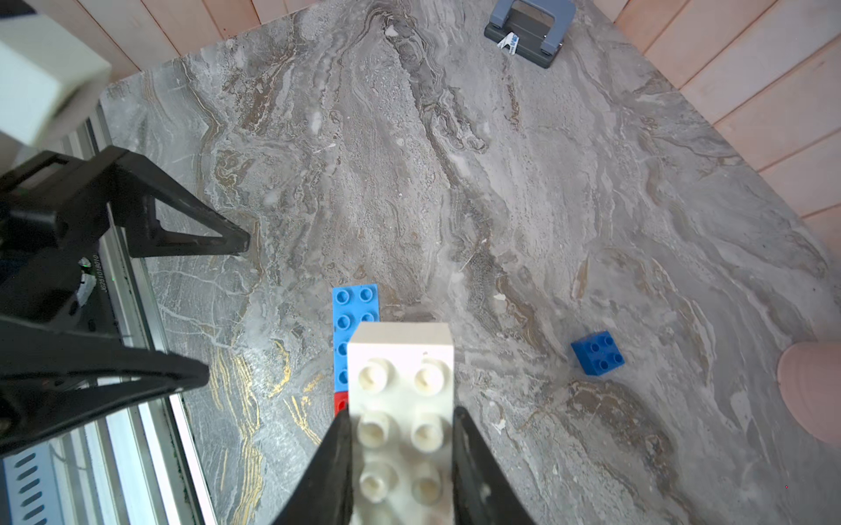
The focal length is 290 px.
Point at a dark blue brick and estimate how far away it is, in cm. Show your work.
Pixel: (600, 358)
Endpoints: (580, 362), (615, 345)
Size in pixels = sqrt((615 - 580)^2 + (362 - 345)^2) = 39 px
Real size ≈ 3.7 cm
Distance = focal length * real size / size in pixels = 290 * 3.7 / 39 = 27.5 cm
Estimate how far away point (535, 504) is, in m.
0.269
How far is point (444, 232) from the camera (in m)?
0.343
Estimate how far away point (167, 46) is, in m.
0.426
